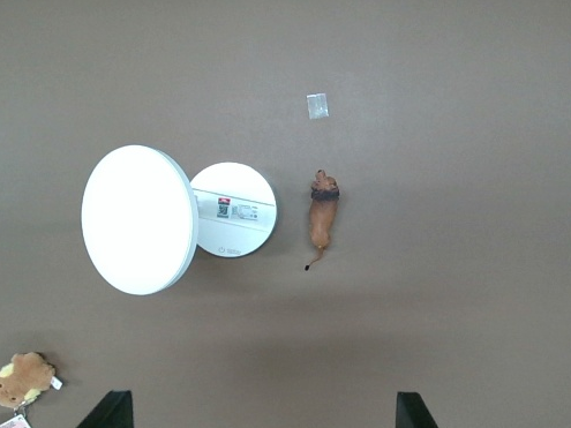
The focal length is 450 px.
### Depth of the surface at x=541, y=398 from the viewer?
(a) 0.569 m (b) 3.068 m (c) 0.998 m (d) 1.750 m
a

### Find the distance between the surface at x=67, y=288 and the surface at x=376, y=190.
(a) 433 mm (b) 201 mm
a

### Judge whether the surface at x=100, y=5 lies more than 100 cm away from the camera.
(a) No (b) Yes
a

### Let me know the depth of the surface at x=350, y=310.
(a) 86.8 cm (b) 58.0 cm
b

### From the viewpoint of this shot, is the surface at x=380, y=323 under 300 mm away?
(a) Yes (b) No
b

